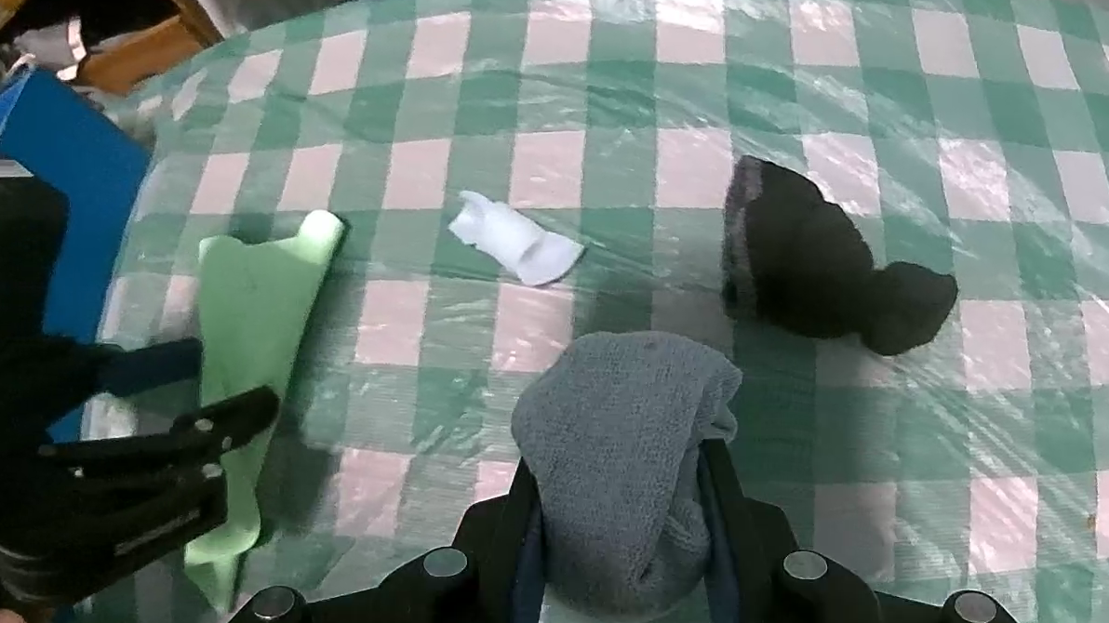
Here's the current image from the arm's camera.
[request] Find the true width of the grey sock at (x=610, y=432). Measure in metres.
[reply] Approximately 0.032 metres.
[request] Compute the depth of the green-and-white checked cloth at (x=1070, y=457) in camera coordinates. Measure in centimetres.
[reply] Somewhere near 16.7 centimetres.
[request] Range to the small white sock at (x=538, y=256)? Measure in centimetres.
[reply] 21.2 centimetres, roughly.
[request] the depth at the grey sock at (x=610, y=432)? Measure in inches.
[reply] That's 3.9 inches.
